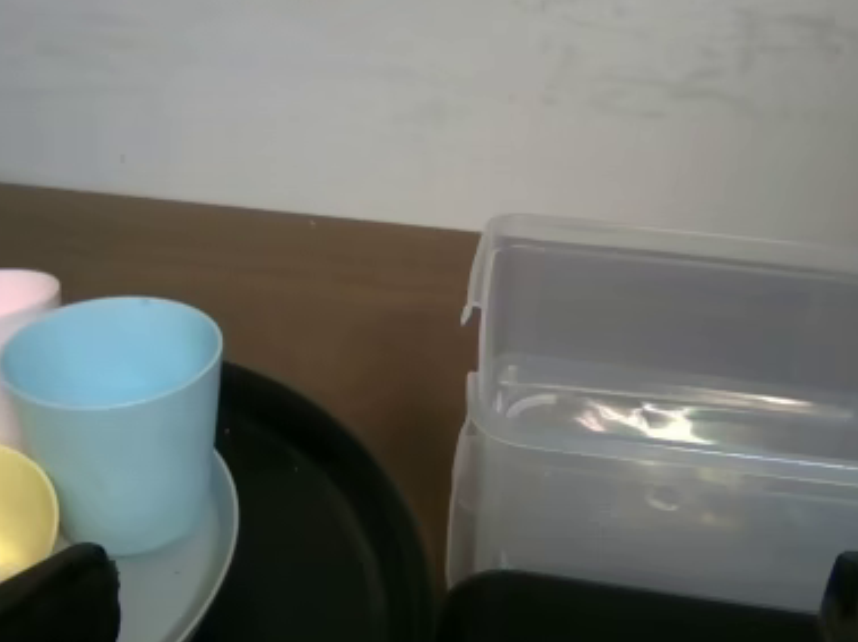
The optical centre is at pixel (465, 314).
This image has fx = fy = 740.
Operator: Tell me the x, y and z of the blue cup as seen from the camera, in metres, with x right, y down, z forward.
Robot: [-0.143, 0.019, 0.296]
